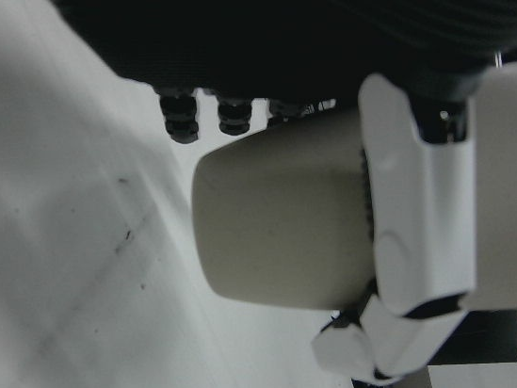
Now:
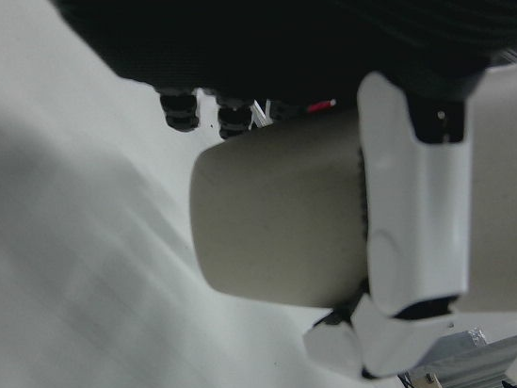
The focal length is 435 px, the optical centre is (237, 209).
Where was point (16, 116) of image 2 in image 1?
[177, 176]
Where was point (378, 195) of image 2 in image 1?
moved
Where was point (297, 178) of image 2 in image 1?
moved
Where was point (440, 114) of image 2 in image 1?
on the gripper
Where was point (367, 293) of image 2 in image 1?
on the gripper
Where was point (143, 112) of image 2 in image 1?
hidden
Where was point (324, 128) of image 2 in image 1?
on the gripper
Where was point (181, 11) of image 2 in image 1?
on the gripper
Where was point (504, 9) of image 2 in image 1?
on the gripper
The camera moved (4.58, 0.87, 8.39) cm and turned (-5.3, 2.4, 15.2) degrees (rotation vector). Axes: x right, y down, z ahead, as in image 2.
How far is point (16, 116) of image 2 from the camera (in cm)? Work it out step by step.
Same point in image 1: (177, 176)
Lens distortion: small
With the camera's turn undone = (177, 176) rotated by (5.3, -2.4, -15.2) degrees = (146, 155)
Disparity in x = 146 - 16 = 130 px
Pixels from centre = 146 - 237 = -91 px
Depth = (focal length * move right - pixels from centre * move ahead) / disparity = (435 * 4.58 - (-91) * 8.39) / 130 = (1992.3 - (-763.49)) / 130 = 2755.79 / 130 = 21.2 cm
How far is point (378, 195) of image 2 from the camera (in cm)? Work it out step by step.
Same point in image 1: it moved, so can't triangulate
Depth ~ 8.4 cm
